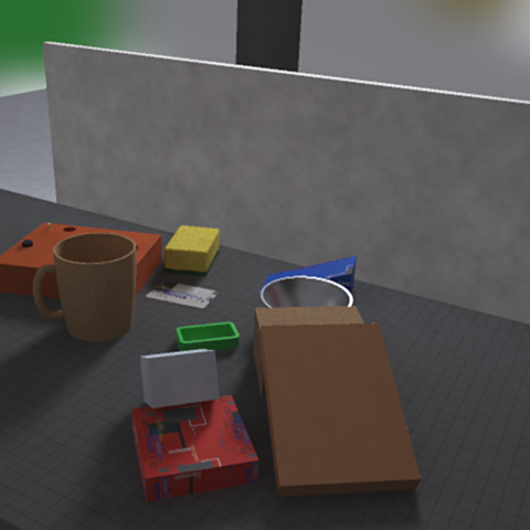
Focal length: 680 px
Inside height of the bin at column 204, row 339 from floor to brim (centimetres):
1 cm
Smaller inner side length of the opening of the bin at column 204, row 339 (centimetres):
3 cm
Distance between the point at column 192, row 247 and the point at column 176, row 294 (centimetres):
9 cm
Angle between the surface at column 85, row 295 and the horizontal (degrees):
86°
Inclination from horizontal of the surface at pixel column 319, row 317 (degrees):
0°
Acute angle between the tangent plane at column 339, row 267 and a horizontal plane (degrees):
21°
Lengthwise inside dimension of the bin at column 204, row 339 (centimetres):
6 cm
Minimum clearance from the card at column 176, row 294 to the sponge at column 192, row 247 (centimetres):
3 cm
